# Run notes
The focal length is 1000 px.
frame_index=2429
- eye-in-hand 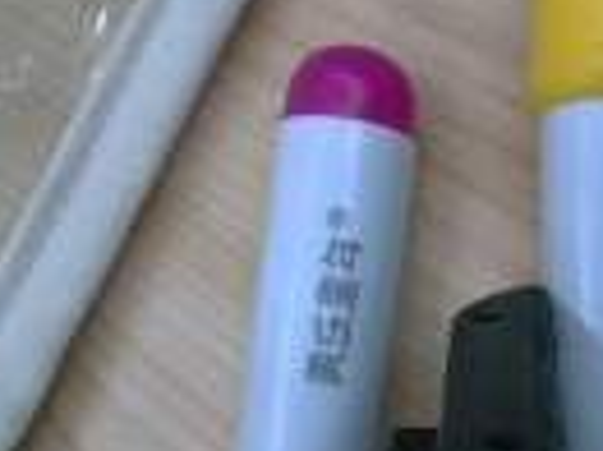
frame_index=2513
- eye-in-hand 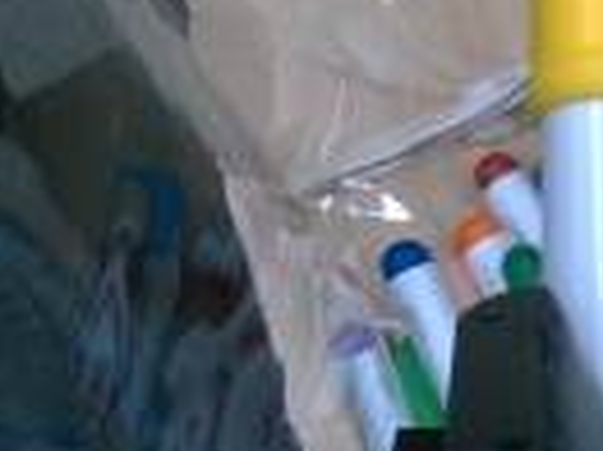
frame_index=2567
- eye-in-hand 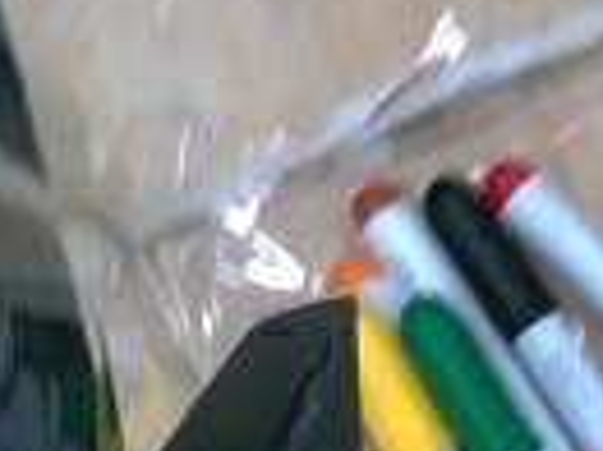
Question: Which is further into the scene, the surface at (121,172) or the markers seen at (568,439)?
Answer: surface at (121,172)

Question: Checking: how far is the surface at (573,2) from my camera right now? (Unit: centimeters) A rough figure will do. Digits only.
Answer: 28

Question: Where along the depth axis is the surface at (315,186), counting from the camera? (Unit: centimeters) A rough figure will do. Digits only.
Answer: 28

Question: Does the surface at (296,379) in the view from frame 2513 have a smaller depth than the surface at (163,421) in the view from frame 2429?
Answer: nope

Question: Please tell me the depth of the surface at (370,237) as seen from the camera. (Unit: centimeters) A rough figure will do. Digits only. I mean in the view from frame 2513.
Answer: 31

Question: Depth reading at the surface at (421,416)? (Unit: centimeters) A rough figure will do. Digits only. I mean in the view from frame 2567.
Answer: 24

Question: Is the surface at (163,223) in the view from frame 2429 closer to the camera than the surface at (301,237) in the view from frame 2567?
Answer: yep

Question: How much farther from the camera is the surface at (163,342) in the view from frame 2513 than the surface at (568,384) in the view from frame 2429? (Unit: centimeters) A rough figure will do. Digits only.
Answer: 27

